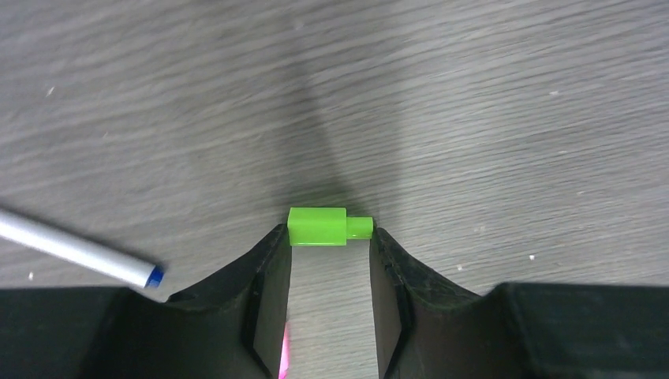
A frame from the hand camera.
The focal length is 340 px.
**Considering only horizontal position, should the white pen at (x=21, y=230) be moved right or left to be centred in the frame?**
right

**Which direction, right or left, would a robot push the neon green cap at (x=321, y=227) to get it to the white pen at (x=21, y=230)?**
left

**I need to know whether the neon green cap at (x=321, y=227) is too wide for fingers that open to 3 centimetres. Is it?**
no

